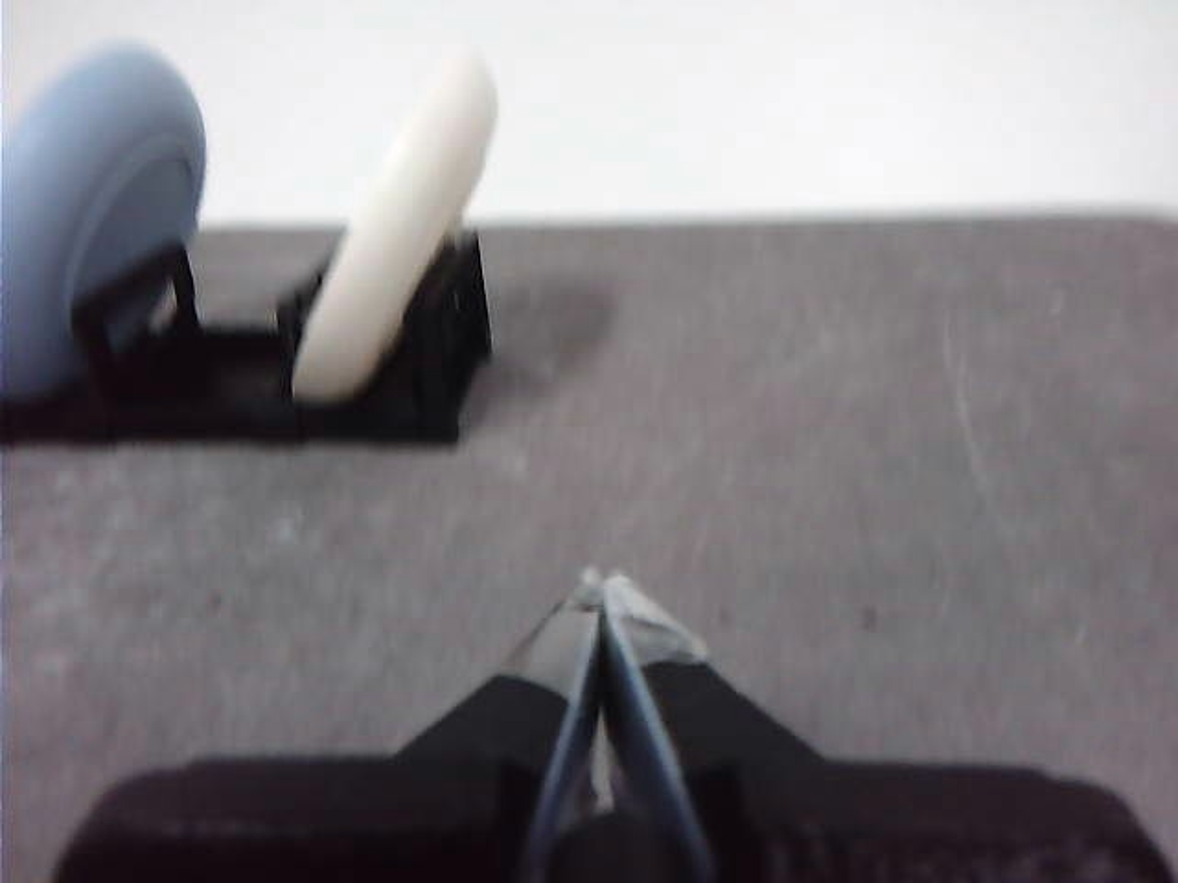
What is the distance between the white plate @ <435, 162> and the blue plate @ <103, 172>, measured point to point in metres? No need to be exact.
Around 0.16 m, point to point.
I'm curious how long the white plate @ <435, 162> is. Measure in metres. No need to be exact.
Best guess, 0.17 m.
